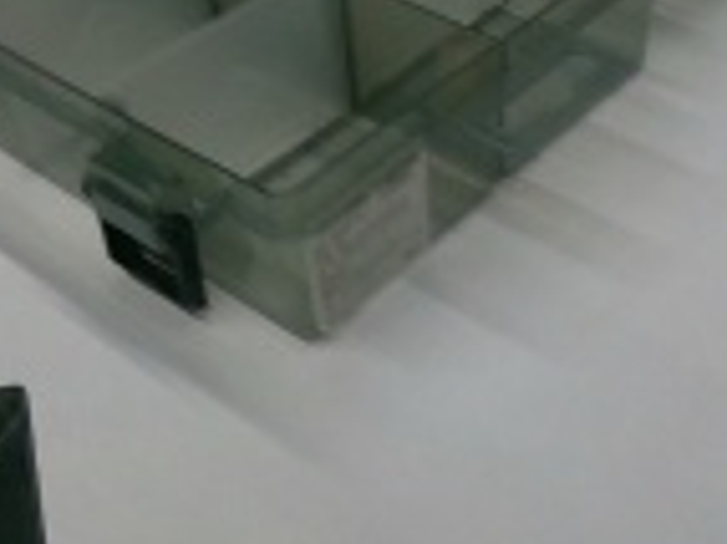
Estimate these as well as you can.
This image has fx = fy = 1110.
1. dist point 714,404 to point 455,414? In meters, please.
0.050 m
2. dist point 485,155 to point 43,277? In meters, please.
0.101 m
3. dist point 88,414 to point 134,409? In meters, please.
0.009 m
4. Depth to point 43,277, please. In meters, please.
0.252 m
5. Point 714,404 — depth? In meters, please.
0.208 m
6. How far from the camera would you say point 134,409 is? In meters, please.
0.222 m
